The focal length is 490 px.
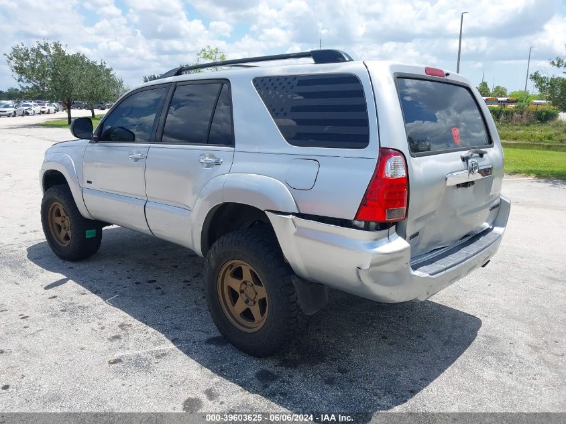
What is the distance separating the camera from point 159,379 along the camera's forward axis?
2976mm

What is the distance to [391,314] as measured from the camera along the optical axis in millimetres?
3964

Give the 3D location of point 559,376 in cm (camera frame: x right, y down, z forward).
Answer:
(174, 104, 306)

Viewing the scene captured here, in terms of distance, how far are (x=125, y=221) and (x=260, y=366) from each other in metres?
1.96

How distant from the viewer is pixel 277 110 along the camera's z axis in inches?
124

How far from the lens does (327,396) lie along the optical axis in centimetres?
281

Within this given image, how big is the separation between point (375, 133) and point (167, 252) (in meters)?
3.53

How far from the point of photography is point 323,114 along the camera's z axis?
9.52ft

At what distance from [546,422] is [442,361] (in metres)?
0.73

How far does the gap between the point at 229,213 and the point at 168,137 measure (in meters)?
0.88

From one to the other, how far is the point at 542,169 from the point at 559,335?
1056 centimetres

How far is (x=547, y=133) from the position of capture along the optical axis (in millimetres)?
32512

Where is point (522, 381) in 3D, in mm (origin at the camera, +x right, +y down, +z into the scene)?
(1479, 1047, 2997)

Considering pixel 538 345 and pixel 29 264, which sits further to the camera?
pixel 29 264

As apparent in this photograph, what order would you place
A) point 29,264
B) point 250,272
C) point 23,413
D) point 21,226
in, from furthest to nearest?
point 21,226
point 29,264
point 250,272
point 23,413

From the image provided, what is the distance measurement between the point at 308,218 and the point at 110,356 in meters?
1.66

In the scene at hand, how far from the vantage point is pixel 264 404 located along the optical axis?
274 centimetres

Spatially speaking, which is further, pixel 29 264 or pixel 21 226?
pixel 21 226

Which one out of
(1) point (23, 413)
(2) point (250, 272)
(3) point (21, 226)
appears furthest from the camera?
(3) point (21, 226)

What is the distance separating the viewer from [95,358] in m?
3.22

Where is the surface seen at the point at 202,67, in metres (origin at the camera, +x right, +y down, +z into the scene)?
(-0.71, -1.26, 4.25)

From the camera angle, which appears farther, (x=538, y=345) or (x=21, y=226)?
(x=21, y=226)

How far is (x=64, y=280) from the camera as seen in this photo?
459 cm
